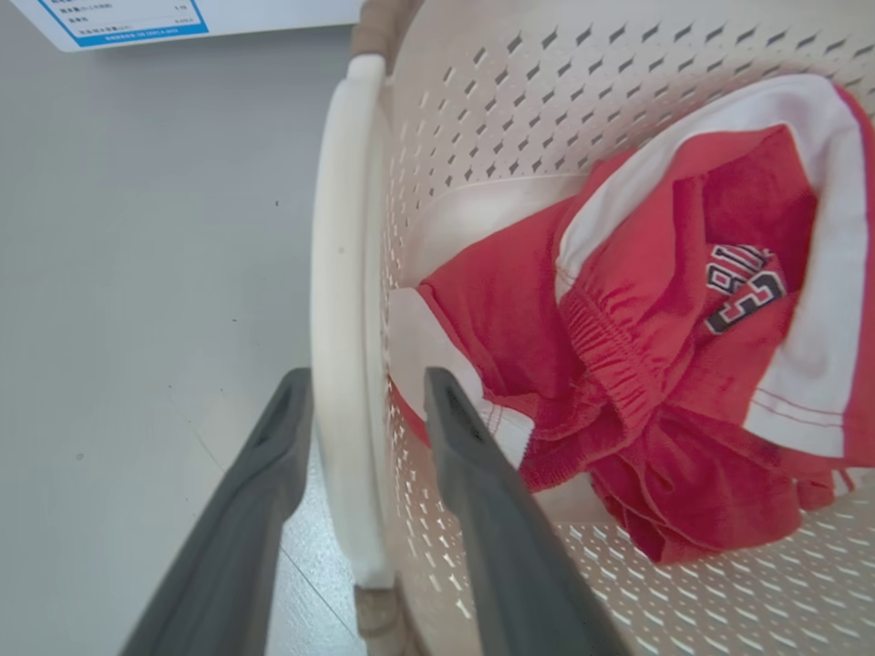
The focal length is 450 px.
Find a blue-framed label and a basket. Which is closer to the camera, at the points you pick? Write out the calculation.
Blue-framed label: pixel (92, 30), depth ≈ 22.2 cm
Basket: pixel (498, 92), depth ≈ 17.7 cm
Comparison: 17.7 < 22.2
Closer: basket
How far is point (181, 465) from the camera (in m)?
0.26
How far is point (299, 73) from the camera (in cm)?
26.5
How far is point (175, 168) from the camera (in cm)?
26.6
